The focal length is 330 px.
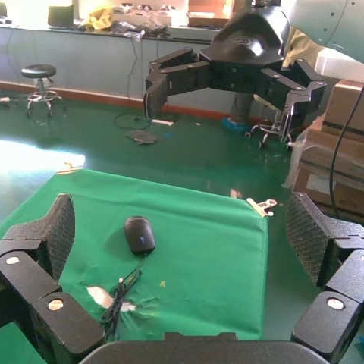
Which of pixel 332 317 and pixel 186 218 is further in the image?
pixel 186 218

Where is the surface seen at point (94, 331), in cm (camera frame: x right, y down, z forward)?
(-2.1, 3.5, 7.6)

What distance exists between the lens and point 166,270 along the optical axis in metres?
0.680

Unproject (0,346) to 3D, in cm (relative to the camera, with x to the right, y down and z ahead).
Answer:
(-28.9, 26.3, 50.3)

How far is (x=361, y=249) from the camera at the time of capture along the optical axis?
0.114 m

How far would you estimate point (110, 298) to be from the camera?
0.606m

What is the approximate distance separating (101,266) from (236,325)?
286 mm

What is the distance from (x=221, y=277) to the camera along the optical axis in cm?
67.8

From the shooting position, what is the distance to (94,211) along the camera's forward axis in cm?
81.7

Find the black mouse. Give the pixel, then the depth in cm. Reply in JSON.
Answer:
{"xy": [139, 233], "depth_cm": 71.9}

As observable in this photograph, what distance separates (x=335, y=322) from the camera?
80 mm

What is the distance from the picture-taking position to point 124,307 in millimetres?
592

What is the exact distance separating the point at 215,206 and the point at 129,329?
1.349 ft

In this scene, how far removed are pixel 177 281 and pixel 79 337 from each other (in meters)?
0.606

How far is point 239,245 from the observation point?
0.765m

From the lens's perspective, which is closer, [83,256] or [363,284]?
[363,284]

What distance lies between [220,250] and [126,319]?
267 millimetres

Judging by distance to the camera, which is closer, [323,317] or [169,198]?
[323,317]
